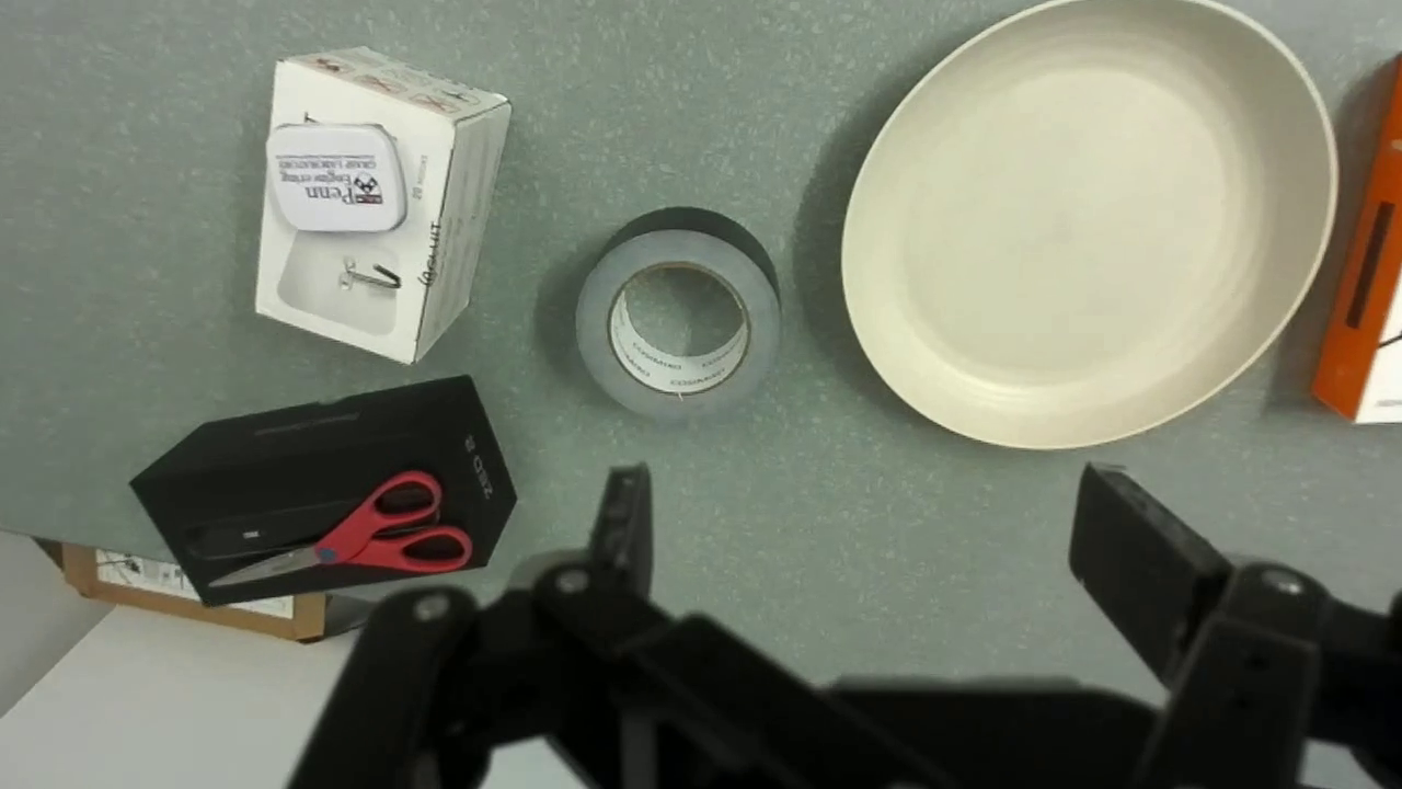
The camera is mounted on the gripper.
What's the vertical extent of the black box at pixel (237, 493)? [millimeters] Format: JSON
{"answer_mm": 83}
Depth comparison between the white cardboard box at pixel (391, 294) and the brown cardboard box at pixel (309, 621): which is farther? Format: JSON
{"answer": "brown cardboard box"}
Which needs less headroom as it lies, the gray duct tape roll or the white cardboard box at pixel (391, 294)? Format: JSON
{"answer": "gray duct tape roll"}
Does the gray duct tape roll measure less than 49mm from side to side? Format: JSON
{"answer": false}
